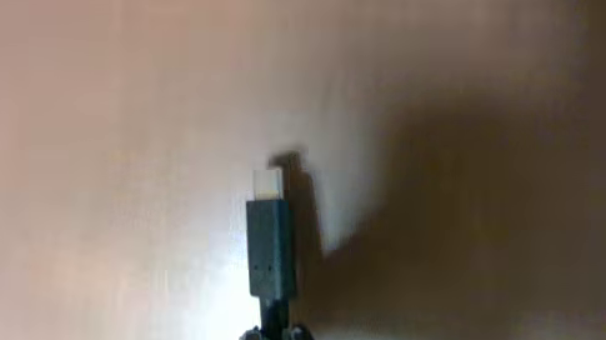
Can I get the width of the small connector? 11 mm
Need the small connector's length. 31 mm
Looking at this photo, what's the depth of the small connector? 93 mm
